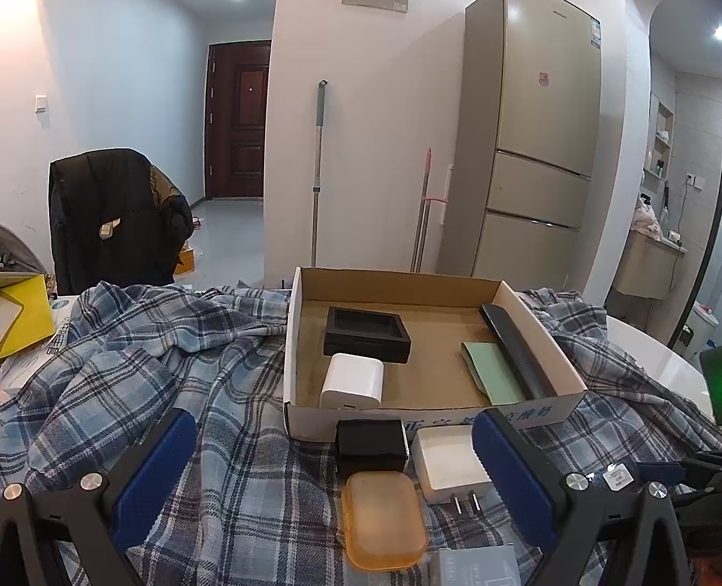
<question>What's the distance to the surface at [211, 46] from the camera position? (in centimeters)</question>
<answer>Somewhere near 303.5 cm.</answer>
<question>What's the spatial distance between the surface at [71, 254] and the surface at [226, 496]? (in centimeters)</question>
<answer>It's about 136.3 cm.</answer>
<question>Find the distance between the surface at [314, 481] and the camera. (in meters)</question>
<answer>It's roughly 0.173 m from the lens.</answer>
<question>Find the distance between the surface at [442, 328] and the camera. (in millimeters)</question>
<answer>Roughly 337 mm from the viewpoint.</answer>
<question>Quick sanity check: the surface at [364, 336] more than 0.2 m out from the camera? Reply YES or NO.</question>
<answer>YES</answer>
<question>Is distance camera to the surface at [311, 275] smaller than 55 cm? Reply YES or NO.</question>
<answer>YES</answer>
